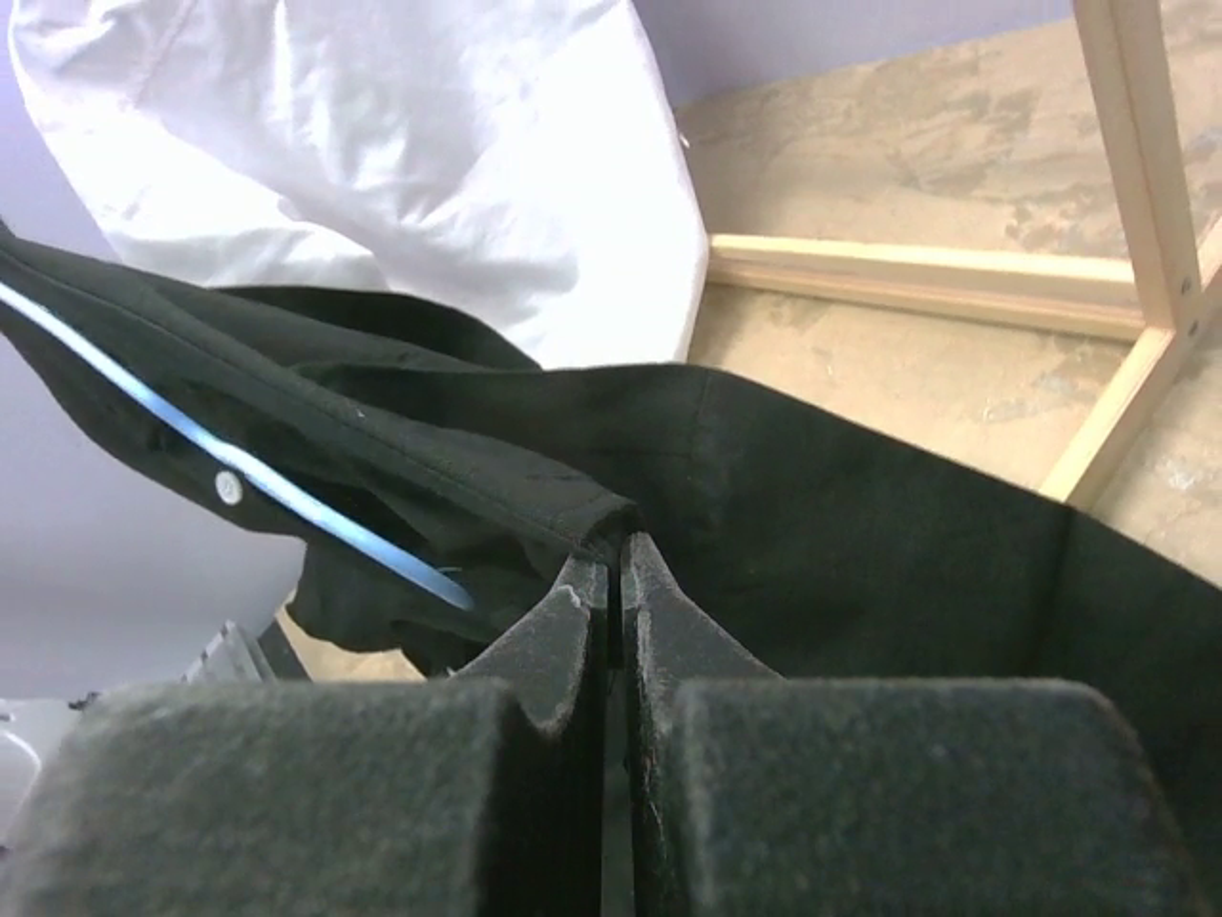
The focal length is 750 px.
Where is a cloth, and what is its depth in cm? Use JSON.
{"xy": [468, 153], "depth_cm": 60.5}
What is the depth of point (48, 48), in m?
0.504
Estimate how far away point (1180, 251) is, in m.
0.292
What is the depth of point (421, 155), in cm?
59.3
